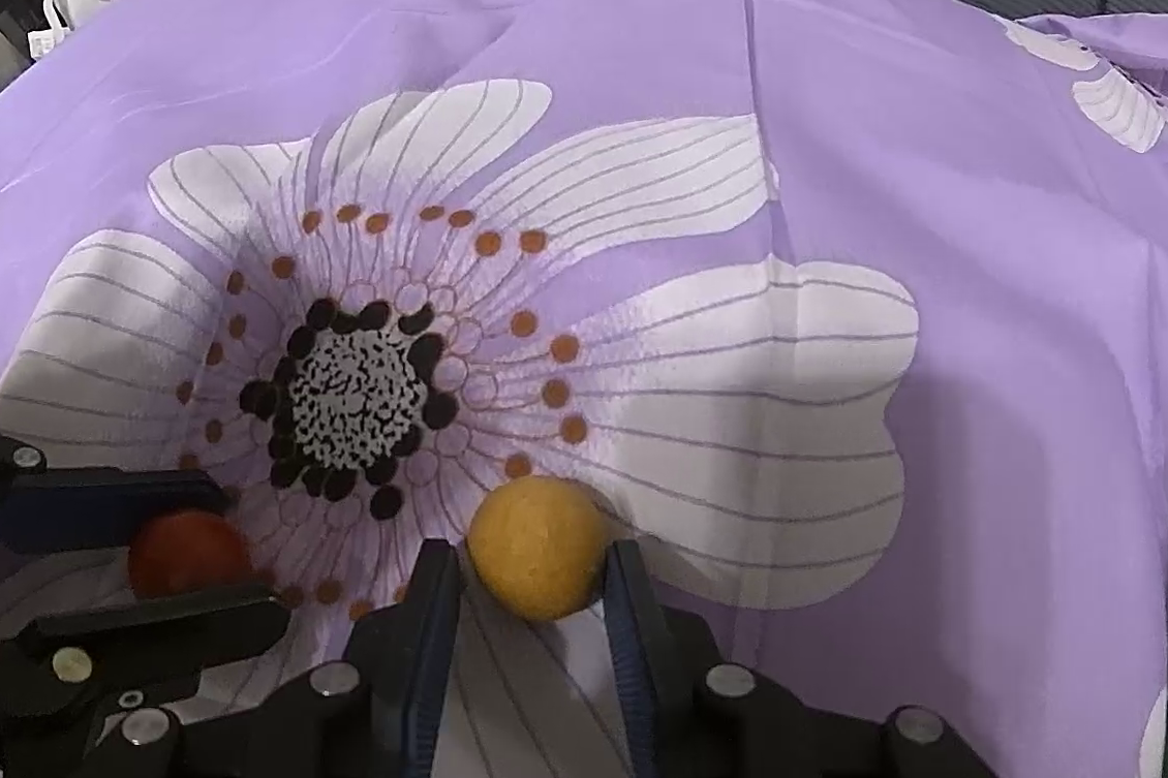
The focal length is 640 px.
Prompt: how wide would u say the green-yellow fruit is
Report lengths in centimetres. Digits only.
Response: 2.5

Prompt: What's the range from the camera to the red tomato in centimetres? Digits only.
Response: 11.2

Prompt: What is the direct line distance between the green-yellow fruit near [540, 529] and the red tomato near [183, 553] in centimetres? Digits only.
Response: 7.3

